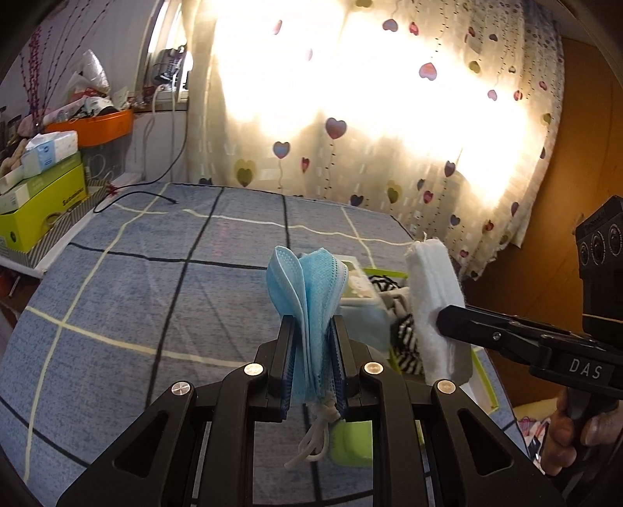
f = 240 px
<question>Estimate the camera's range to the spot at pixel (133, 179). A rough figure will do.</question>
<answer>About 22 in</answer>
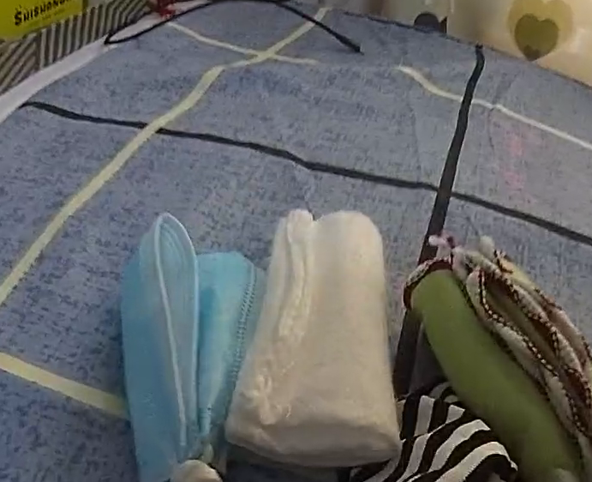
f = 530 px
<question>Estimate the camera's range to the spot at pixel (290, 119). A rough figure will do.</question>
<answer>About 12 in</answer>
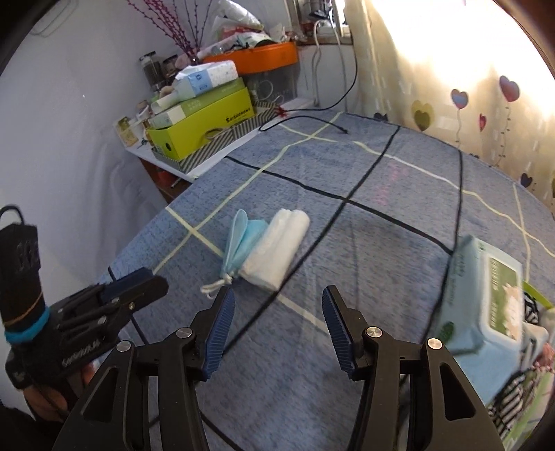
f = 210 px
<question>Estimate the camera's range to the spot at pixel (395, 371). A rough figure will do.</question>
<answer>About 2 in</answer>
